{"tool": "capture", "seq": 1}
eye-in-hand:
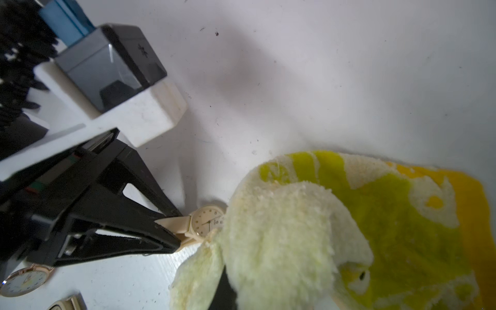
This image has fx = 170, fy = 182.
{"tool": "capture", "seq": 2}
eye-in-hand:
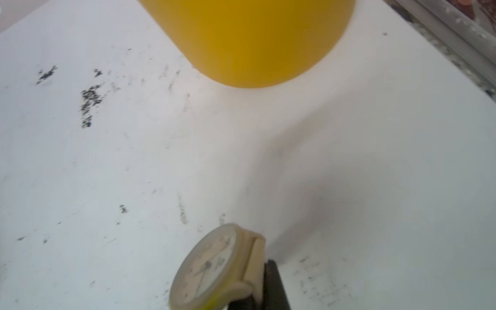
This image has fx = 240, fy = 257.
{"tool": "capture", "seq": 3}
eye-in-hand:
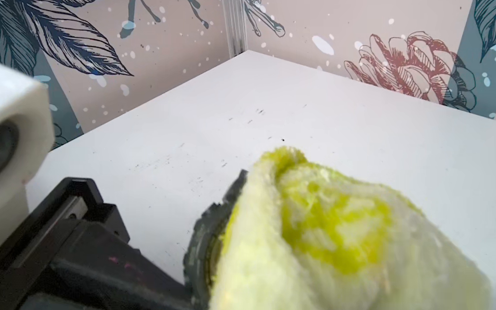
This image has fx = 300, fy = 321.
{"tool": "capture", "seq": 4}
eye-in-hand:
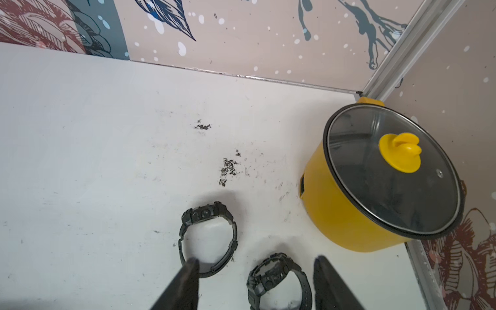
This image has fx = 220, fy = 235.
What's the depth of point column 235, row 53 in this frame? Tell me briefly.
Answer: It's roughly 0.475m from the lens.
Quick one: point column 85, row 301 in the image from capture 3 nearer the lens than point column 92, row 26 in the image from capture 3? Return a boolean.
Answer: True
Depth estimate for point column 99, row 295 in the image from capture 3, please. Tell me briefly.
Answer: The depth is 0.121m.
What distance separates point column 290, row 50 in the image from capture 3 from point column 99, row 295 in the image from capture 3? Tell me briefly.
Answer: ~0.739m
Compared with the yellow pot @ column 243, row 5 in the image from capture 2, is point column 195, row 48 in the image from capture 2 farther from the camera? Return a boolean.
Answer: True
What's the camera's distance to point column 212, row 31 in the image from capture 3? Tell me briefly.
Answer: 0.805m, roughly.
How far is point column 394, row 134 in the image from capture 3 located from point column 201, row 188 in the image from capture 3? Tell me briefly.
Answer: 0.332m
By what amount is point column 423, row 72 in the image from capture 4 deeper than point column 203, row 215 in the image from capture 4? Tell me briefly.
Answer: It's 0.128m deeper.
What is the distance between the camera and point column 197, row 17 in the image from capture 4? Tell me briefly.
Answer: Maybe 0.422m.
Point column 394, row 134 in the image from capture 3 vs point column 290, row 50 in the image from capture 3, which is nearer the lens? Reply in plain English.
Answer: Looks like point column 394, row 134 in the image from capture 3.
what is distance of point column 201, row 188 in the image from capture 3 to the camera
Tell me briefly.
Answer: 0.457m or so.
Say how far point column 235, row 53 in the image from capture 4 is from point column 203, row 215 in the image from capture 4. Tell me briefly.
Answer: It's about 0.344m.
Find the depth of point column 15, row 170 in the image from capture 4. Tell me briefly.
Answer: Somewhere near 0.317m.
